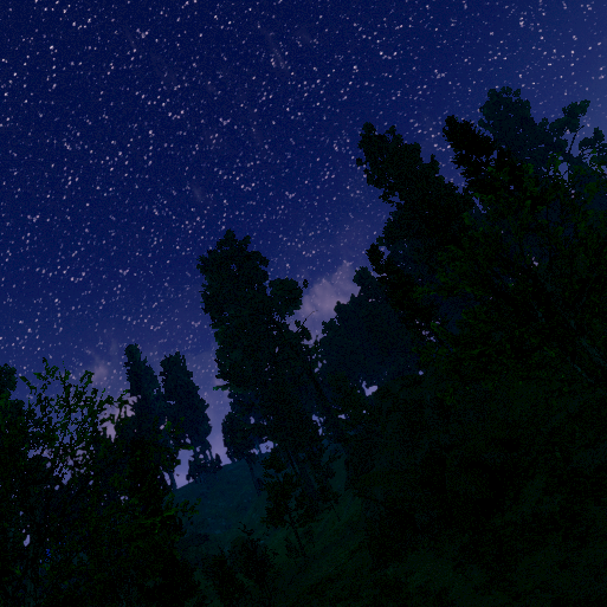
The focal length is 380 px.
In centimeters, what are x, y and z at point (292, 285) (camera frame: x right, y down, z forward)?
(-251, -340, 7671)

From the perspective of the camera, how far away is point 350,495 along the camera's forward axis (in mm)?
63138

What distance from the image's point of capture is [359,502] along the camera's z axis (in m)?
49.6

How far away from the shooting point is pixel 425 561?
21.4 m

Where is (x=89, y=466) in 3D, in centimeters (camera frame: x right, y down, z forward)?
(-1021, 778, 1717)

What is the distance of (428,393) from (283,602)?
23.7 metres

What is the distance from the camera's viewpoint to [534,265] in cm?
1025

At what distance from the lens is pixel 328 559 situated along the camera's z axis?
35872 mm

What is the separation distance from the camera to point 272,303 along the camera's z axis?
73442mm

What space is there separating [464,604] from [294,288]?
63.3 meters

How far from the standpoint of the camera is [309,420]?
6966 centimetres

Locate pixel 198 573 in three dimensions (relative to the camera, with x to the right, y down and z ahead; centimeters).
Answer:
(-2058, 5222, 7085)

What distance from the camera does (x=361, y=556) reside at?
98.8ft

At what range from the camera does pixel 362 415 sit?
60.9 metres
